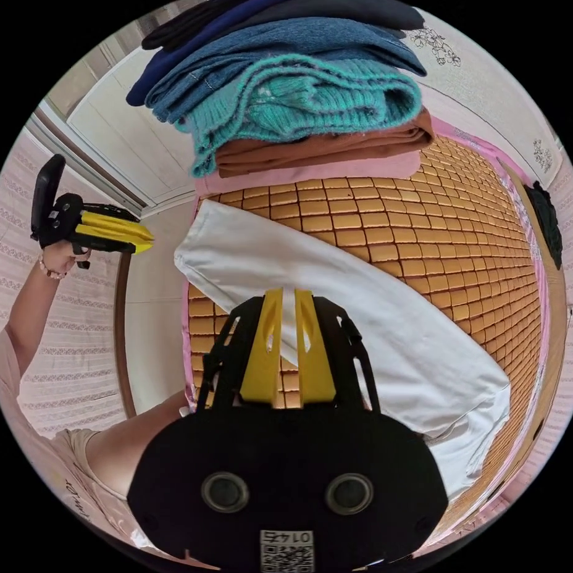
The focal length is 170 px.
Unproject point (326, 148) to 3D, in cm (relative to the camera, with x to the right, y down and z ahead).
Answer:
(4.6, -16.2, 16.6)

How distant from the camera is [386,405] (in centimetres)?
20.7

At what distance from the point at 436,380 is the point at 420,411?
0.060 m

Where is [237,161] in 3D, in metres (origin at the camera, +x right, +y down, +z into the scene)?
(-0.064, -0.161, 0.189)

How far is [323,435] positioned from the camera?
4.0cm

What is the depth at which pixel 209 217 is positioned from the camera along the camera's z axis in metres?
0.277

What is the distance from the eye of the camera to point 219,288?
9.82 inches

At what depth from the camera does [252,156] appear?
0.183 meters

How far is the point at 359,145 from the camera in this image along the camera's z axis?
16.2 centimetres

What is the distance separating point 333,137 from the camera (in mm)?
150

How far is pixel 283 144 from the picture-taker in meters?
0.169

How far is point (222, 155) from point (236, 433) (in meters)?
0.260

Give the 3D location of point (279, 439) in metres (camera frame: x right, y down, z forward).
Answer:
(-0.002, 0.045, 0.039)

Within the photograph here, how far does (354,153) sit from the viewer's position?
18.5 centimetres
